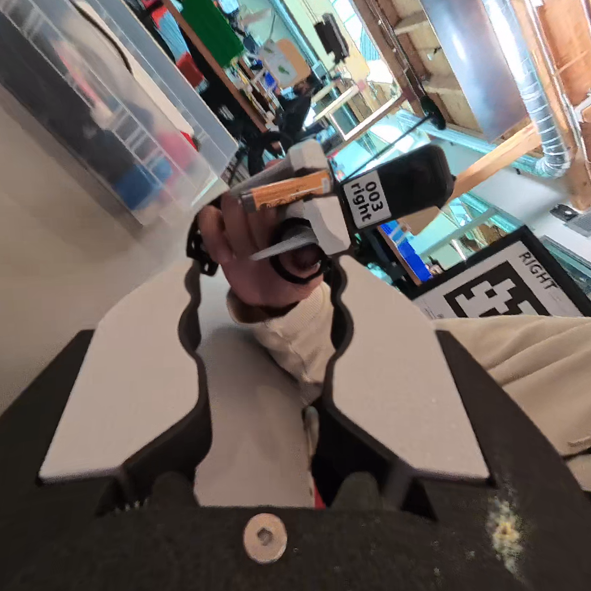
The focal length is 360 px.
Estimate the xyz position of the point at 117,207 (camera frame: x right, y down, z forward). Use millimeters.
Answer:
(-185, -91, 354)

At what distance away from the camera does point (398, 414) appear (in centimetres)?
7.3

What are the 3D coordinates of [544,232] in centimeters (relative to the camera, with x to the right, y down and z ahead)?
(308.6, -80.3, 477.2)

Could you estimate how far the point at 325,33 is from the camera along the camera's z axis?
2412 mm

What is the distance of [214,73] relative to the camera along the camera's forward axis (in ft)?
5.14

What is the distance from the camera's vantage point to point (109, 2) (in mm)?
428

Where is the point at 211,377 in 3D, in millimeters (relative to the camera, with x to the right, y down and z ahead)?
(-81, 75, 331)

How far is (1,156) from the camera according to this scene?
259 millimetres

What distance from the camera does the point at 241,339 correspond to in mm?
422

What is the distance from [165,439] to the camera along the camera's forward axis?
64 millimetres

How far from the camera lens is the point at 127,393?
7.2 cm

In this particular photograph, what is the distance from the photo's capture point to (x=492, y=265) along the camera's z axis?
838mm

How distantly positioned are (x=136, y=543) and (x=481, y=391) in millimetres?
69

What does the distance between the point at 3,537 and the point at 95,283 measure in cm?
25.4

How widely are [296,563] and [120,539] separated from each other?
0.078 ft
